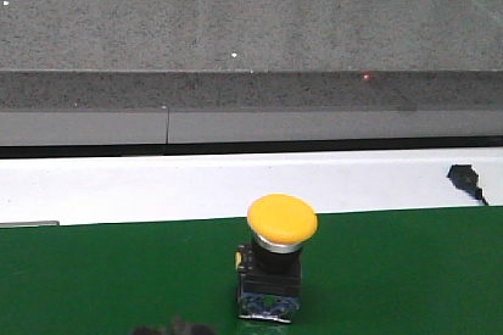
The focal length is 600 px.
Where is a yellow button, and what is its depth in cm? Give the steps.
Position in the image: (280, 218)
Opposite edges: (247, 219), (317, 219)
Size in pixels = 317 - 247 = 70 px
Actual size ~ 3.9 cm
Distance = focal length * actual size / size in pixels = 600 * 3.9 / 70 = 33.4 cm
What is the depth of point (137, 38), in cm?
59.5
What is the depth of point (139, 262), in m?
0.401
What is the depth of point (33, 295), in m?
0.375
